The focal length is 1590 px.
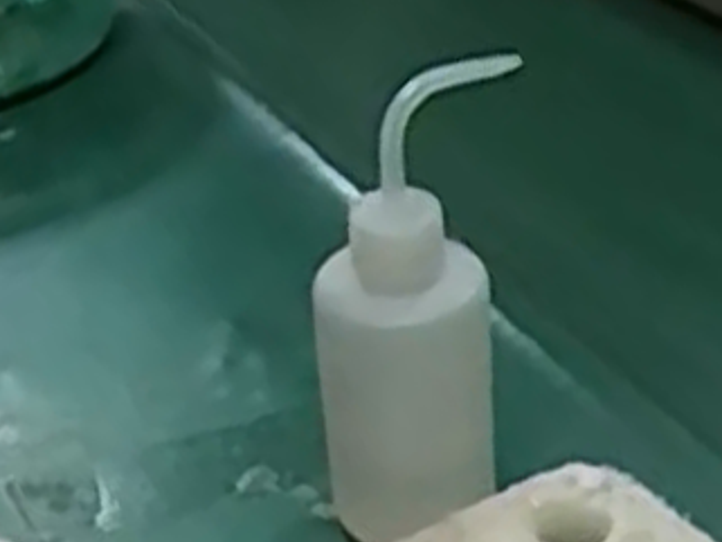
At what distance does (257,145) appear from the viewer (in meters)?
0.843

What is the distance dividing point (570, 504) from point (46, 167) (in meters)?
0.410

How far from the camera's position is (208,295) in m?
0.747

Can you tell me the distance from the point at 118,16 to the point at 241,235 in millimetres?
261

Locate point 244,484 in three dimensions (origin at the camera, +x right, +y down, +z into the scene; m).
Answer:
(-0.046, 0.084, 0.627)

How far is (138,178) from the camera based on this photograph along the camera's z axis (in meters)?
0.842

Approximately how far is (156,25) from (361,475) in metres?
0.511

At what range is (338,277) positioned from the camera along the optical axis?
55.8cm

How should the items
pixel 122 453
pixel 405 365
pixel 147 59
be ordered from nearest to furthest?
pixel 405 365 → pixel 122 453 → pixel 147 59

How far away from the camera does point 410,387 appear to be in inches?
21.63

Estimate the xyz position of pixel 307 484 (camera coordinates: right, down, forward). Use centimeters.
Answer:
(-2.1, 8.4, 62.5)

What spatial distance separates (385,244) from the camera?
54.1cm

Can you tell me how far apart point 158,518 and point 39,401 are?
0.102 metres

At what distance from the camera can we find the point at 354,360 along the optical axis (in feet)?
1.799

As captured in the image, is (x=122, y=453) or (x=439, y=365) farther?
(x=122, y=453)

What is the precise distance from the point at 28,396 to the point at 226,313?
3.89 inches

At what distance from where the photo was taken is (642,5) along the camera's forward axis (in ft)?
3.309

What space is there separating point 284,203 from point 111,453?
0.643ft

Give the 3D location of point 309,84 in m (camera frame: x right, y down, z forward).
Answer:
(-0.035, -0.125, 1.065)

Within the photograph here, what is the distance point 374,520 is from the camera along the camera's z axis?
58.5 cm

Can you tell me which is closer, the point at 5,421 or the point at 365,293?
the point at 365,293

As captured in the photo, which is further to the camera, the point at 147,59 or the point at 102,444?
the point at 147,59

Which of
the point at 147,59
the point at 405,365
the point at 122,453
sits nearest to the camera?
the point at 405,365
